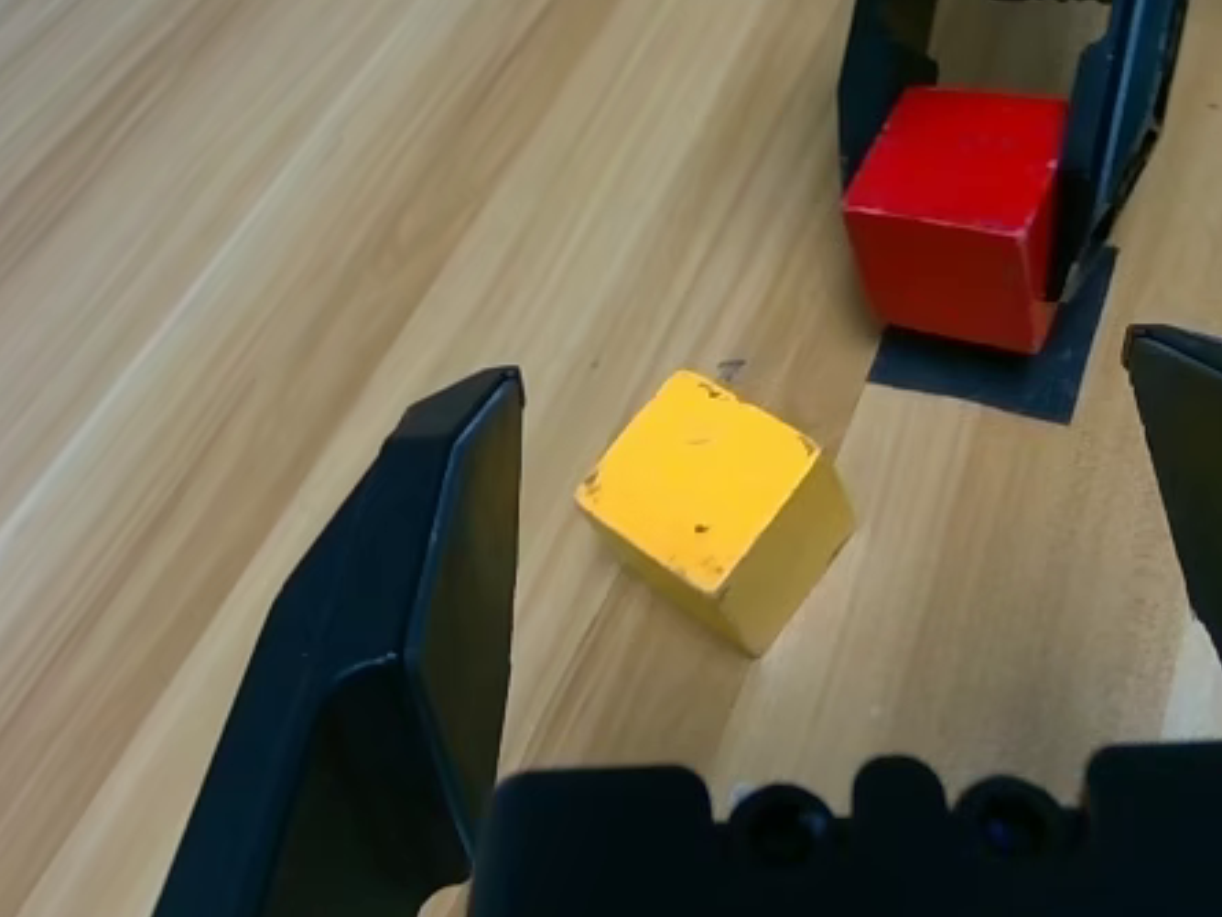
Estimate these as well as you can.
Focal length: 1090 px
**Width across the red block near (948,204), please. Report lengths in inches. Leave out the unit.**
1.7

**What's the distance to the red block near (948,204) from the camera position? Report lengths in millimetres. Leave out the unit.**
226

